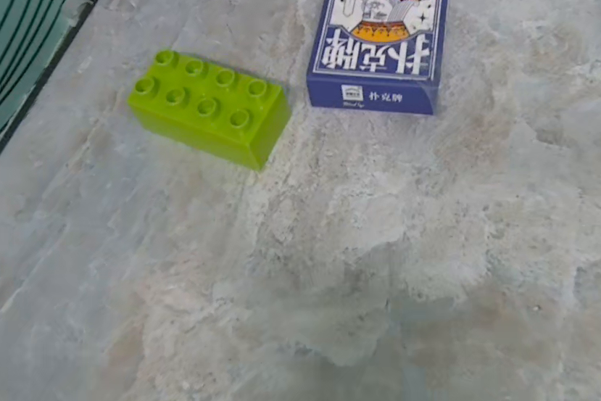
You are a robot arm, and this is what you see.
Input: 3 inches of clearance, enough for the green brick?
[A] Yes
[B] No
Output: [A] Yes
Input: Whats the length of the green brick
[A] 2.8 inches
[B] 1.8 inches
[C] 1.1 inches
[D] 4.5 inches
Output: [A] 2.8 inches
Input: Distance from the green brick @ column 211, row 114 to the blue playing-card pack @ column 380, row 20?
[A] 1.9 inches
[B] 3.6 inches
Output: [B] 3.6 inches
Input: How far away from the viewer does the blue playing-card pack sit?
[A] 18.8 inches
[B] 2.3 inches
[C] 4.6 inches
[D] 9.3 inches
Output: [D] 9.3 inches
